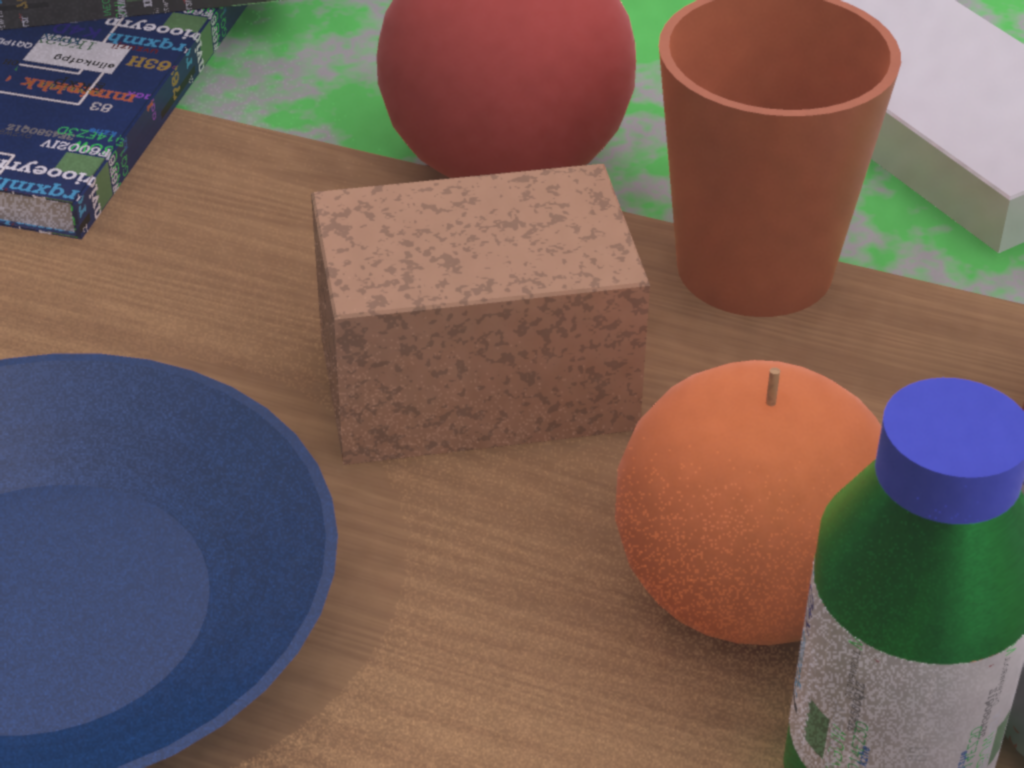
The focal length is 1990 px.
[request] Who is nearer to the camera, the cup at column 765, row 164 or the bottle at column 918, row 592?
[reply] The bottle.
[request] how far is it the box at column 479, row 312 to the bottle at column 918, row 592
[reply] 6.4 inches.
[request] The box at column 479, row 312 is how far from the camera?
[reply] 20.7 inches.
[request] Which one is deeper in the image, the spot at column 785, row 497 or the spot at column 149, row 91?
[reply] The spot at column 149, row 91.
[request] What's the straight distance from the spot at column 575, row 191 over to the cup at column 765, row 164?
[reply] 2.1 inches.
